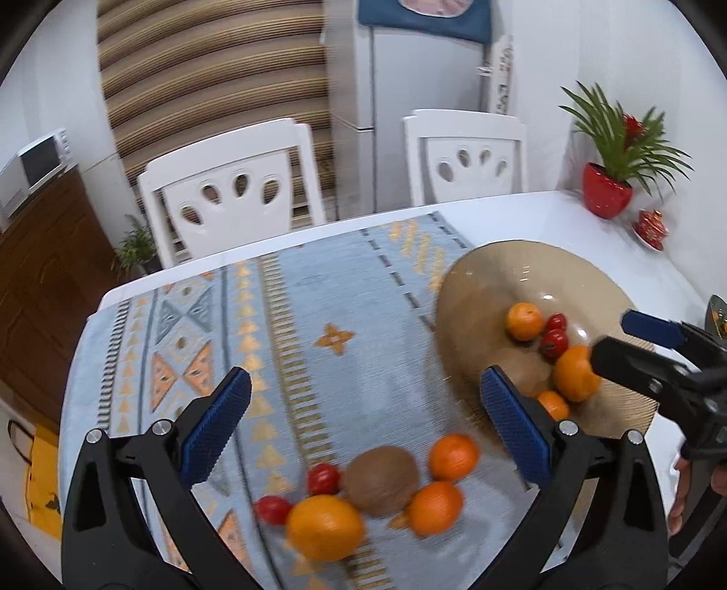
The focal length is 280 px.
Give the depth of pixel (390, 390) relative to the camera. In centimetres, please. approximately 26 centimetres
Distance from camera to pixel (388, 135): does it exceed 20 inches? yes
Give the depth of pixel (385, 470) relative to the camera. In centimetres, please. approximately 17 centimetres
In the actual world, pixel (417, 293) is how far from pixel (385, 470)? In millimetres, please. approximately 226 millimetres
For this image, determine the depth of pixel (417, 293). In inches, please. approximately 14 inches
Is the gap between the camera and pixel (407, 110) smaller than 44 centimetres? no
